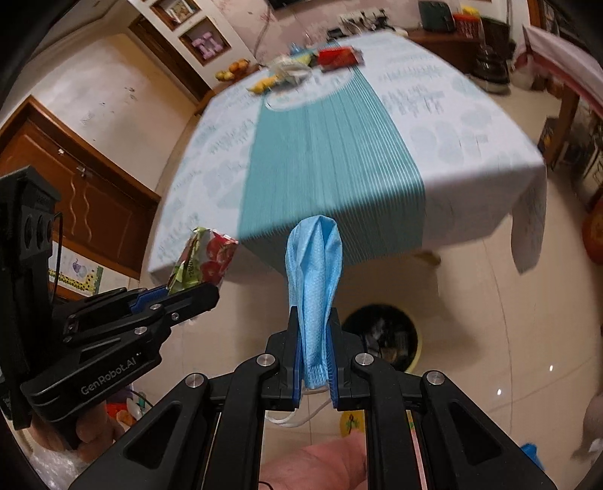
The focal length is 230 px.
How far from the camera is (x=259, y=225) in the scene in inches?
10.76

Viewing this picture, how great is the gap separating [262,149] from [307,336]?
329 mm

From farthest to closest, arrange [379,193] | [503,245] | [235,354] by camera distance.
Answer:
1. [235,354]
2. [503,245]
3. [379,193]

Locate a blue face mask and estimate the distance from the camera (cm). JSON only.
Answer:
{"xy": [314, 264], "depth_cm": 10.3}

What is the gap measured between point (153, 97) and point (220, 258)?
125.36 inches

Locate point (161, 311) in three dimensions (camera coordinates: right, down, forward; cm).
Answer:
(-8.4, 2.9, 10.8)

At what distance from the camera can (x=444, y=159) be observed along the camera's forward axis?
20.7cm

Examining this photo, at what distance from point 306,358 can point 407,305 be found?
0.784 m

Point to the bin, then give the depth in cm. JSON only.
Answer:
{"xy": [388, 339], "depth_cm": 68.8}

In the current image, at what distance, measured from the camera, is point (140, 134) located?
5.698 ft

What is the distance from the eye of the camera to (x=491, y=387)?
1.745 feet

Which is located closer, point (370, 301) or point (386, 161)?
point (386, 161)

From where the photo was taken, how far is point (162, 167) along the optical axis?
6.843ft

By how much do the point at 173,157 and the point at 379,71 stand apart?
2651 millimetres

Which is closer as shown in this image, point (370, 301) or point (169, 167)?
point (370, 301)

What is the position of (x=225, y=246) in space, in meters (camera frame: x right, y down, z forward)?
(-0.058, -0.008, 0.151)

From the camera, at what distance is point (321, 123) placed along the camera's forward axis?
0.306 metres

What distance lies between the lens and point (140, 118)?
168.9 centimetres

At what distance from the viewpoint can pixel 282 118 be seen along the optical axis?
35.4 centimetres

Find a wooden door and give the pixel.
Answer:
(87,210)
